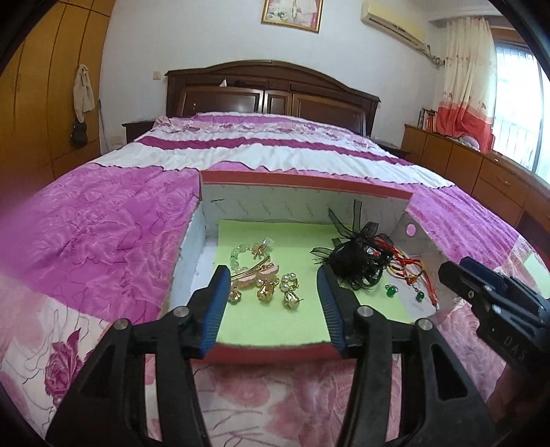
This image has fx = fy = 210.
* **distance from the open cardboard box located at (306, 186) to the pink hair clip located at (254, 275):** 11.0 centimeters
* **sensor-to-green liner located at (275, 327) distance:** 15.9 centimeters
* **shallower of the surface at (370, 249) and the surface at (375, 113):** the surface at (370, 249)
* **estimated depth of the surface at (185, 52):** 135.5 centimeters
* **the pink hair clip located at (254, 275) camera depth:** 19.3 centimeters
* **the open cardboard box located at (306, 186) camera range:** 22.8 centimeters
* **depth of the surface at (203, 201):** 22.6 centimeters
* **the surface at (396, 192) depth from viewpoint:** 23.4 centimeters
